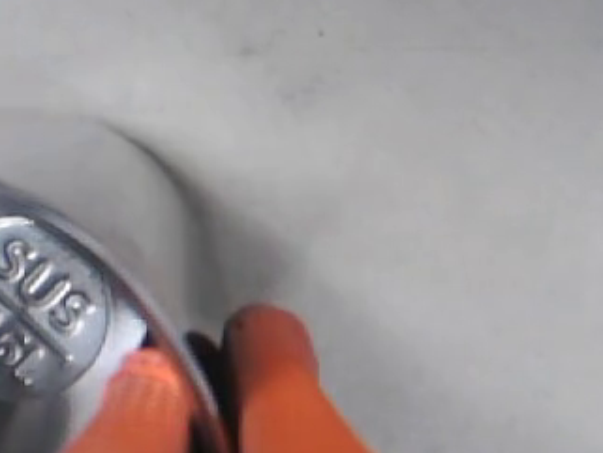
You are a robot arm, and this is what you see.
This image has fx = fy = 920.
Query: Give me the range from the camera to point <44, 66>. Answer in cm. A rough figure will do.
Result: Point <44, 66> sits about 17 cm away.
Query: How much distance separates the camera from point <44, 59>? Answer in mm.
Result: Estimated at 173 mm.
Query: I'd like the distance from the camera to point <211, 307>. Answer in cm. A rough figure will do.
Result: Somewhere near 18 cm.
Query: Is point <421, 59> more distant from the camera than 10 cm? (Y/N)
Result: Y
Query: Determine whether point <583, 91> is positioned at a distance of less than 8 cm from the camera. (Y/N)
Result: N
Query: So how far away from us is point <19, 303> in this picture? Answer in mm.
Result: 147 mm or so.
